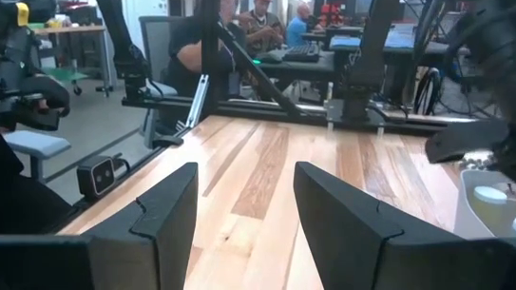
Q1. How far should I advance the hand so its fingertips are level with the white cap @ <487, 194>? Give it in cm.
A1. 17.7 centimetres

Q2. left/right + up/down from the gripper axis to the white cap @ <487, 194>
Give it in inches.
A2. 10.7 inches to the right / 5.1 inches down

